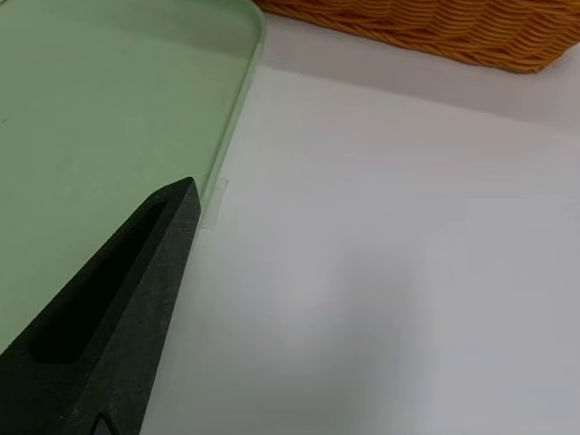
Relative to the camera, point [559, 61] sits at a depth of 35 centimeters.
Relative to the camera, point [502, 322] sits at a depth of 26 centimeters.
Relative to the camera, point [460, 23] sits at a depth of 31 centimeters.
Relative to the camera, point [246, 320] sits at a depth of 25 centimeters.
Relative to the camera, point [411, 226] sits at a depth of 28 centimeters.
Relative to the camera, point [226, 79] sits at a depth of 33 centimeters.
